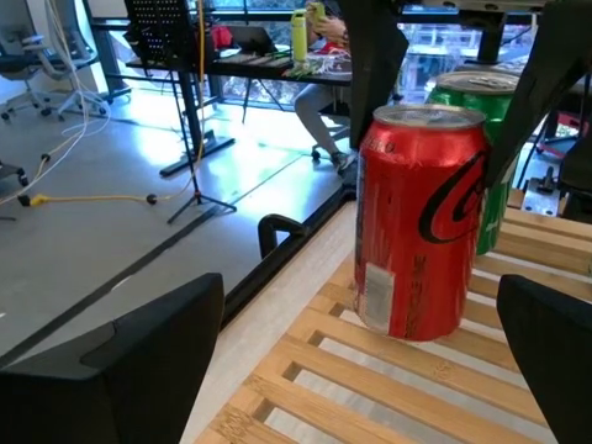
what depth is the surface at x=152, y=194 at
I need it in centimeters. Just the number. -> 270.4
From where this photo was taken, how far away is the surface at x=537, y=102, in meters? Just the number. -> 0.162
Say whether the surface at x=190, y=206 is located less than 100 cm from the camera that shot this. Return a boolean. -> false
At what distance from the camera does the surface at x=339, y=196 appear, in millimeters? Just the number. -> 704
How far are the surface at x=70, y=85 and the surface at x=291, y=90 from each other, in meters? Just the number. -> 2.360
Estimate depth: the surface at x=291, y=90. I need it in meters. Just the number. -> 3.551
